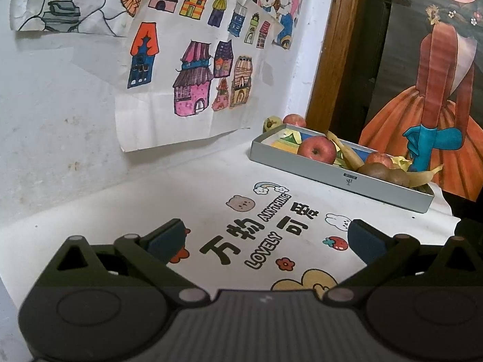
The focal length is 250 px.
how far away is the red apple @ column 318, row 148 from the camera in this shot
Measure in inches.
~17.1 inches
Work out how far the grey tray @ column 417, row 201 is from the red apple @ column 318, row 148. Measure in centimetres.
~20.5 centimetres
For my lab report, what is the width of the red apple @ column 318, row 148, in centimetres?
~4.6 centimetres
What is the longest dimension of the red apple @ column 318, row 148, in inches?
~2.6 inches
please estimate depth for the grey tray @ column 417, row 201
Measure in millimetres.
~388 millimetres
